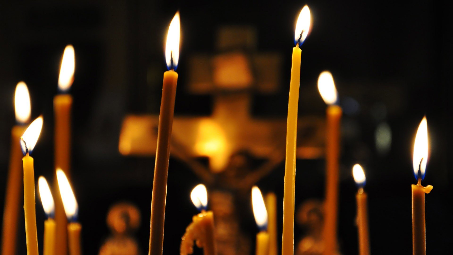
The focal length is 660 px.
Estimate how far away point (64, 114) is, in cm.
40.2
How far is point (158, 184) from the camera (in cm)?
28.9
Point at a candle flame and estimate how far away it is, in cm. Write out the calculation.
Pixel: (421, 150)
Edge pixels: (418, 178), (424, 116)
Size in the image = sqrt((424 - 418)^2 + (178 - 116)^2) = 62 px
True size: about 3.0 cm
Depth = focal length * true size / size in the image = 660 * 3.0 / 62 = 31.9 cm
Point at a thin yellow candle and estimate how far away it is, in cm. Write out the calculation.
Pixel: (361, 211)
Edge pixels: (358, 163), (365, 254)
Size in the image = sqrt((365 - 358)^2 + (254 - 163)^2) = 91 px
True size: about 4.8 cm
Depth = focal length * true size / size in the image = 660 * 4.8 / 91 = 34.8 cm
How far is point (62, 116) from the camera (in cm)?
40.2
